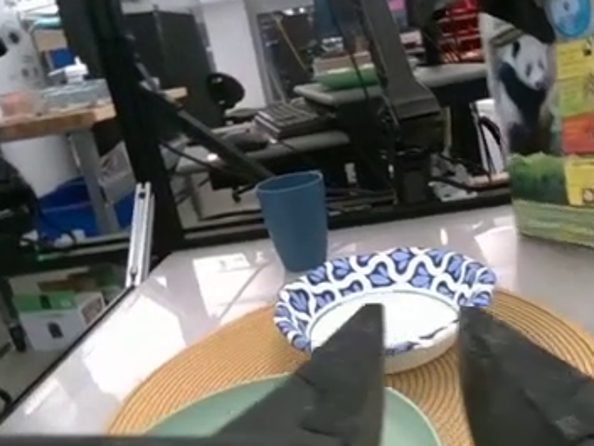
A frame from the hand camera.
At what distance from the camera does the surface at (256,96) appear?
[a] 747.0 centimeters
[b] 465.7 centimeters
[b]
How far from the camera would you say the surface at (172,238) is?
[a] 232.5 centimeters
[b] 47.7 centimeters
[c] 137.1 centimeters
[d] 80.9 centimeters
[d]
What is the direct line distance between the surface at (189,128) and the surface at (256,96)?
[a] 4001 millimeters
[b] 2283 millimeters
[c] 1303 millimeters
[a]
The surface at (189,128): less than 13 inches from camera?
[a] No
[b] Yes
[a]
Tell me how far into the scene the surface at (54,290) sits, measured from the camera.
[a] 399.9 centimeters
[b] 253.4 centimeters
[b]
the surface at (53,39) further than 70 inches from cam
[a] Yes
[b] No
[a]
